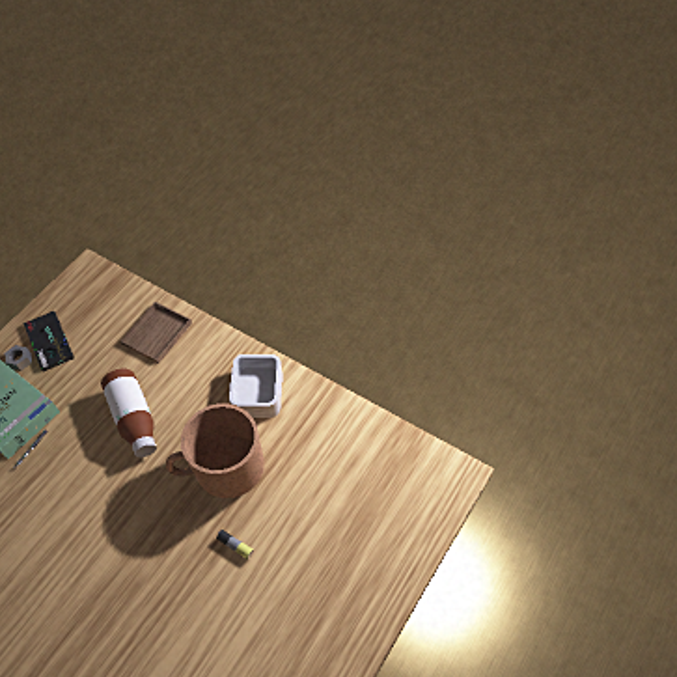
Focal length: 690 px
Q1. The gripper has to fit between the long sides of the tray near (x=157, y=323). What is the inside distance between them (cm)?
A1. 6.5 cm.

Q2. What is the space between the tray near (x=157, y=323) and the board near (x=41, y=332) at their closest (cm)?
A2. 7.3 cm.

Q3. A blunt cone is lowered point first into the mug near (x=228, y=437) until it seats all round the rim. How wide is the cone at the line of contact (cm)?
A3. 8.9 cm.

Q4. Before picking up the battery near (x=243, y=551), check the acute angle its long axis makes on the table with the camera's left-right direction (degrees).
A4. 32 degrees.

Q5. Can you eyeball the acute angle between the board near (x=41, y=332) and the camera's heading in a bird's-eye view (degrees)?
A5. 27 degrees.

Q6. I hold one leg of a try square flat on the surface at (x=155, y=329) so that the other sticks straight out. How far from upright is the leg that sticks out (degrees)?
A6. 0 degrees.

